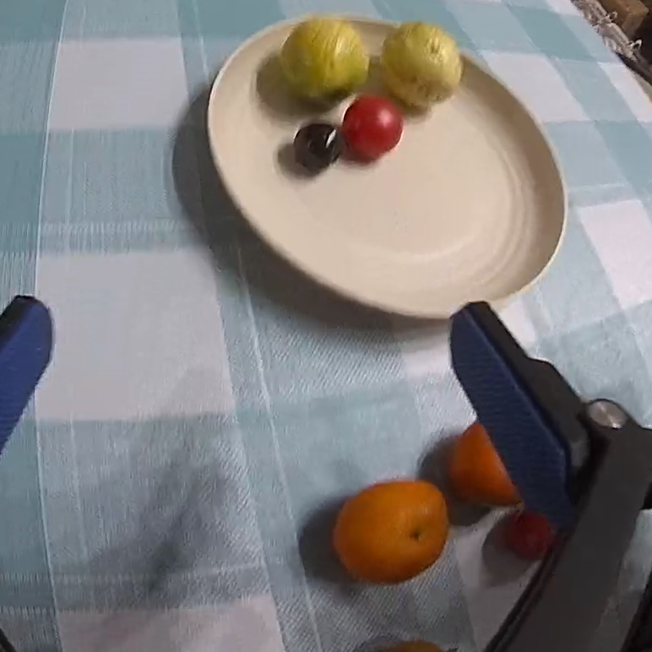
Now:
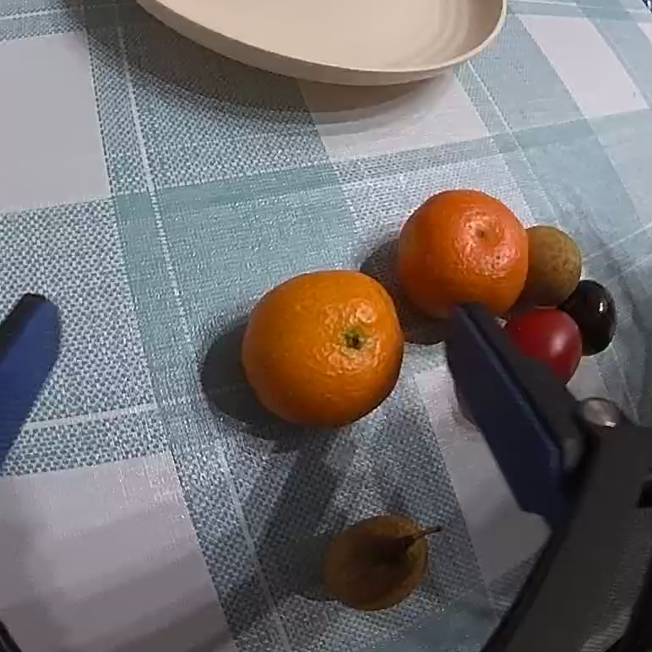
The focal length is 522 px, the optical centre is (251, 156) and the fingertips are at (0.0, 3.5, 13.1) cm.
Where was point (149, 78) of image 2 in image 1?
[264, 300]
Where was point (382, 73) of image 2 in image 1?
[456, 305]
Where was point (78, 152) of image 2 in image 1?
[207, 366]
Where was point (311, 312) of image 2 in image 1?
[384, 513]
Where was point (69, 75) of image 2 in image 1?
[196, 293]
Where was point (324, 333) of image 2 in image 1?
[393, 528]
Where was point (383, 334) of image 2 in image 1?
[435, 527]
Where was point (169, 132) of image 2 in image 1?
[282, 351]
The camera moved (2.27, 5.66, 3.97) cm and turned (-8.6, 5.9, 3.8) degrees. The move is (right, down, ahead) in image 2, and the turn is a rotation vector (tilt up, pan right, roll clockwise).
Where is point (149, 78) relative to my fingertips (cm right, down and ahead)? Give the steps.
In image 1: (264, 300)
Lens distortion: small
Corrected for the turn = (264, 300) rotated by (8.6, -5.9, -3.8) degrees = (217, 219)
Shift in y = 219 − 78 = 141 px
Pixels from centre = 219 − 156 = 63 px
Depth = (focal length × move down − pixels from centre × move ahead) ÷ shift = (522 × 5.66 − 63 × 3.97) ÷ 141 = (2954.52 − 250.11) ÷ 141 = 2704.41 ÷ 141 = 19.2 cm
Right of the camera = (x − centre x) × depth ÷ focal length = (149 − 251) × 19.2 ÷ 522 = -3.8 cm
Down from the camera = (y − centre y) × depth ÷ focal length = (78 − 156) × 19.2 ÷ 522 = -2.9 cm
From the fingertips = (right, down, depth) − fingertips = (-3.8, -2.9, 19.2) − (0.0, 3.5, 13.1) = (-3.8, -6.4, 6.1) cm
Would closing now pinch that exact spot? no
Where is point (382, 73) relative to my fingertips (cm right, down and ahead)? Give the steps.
In image 1: (456, 305)
Lens distortion: too large to triangulate
Depth by eye ≈ 16.8 cm
Right of the camera = (x − centre x) × depth ÷ focal length = (382 − 251) × 16.8 ÷ 522 = 4.2 cm
Down from the camera = (y − centre y) × depth ÷ focal length = (73 − 156) × 16.8 ÷ 522 = -2.7 cm
From the fingertips = (right, down, depth) − fingertips = (4.2, -2.7, 16.8) − (0.0, 3.5, 13.1) = (4.2, -6.2, 3.7) cm
Would closing now pinch that exact spot? no
